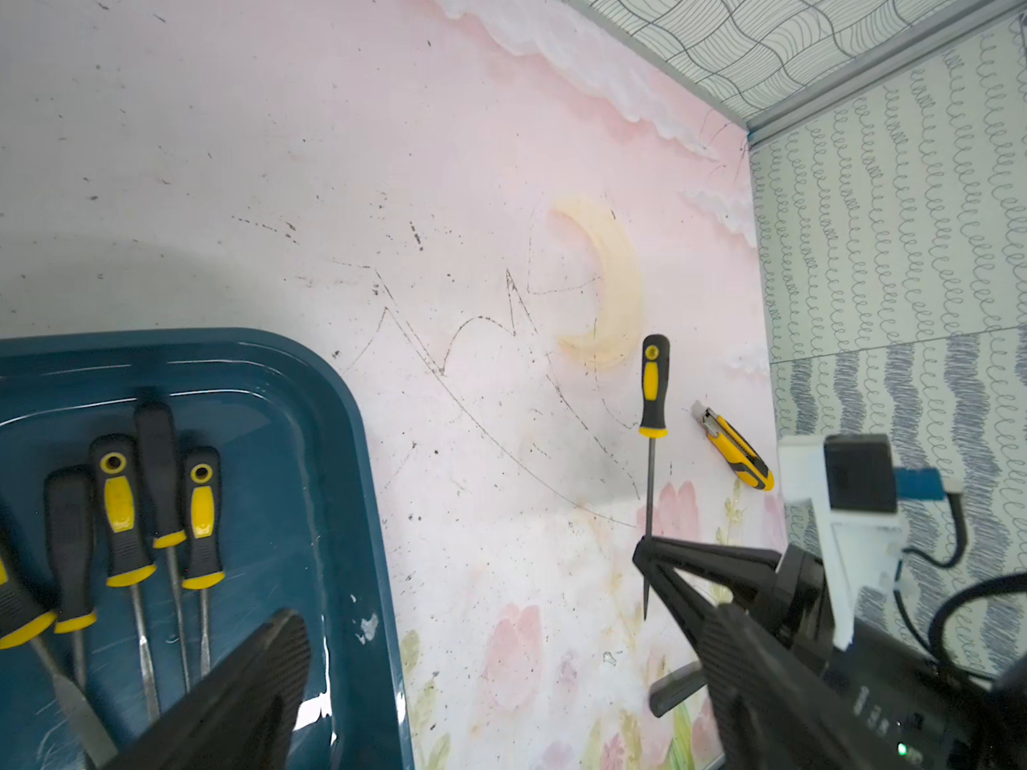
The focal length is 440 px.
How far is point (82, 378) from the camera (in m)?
0.180
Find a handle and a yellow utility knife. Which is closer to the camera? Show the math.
Handle: pixel (132, 566), depth ≈ 19.4 cm
Yellow utility knife: pixel (735, 448), depth ≈ 50.2 cm
Depths: 19.4 < 50.2
Answer: handle
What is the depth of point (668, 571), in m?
0.278
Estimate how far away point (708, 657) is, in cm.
9.6
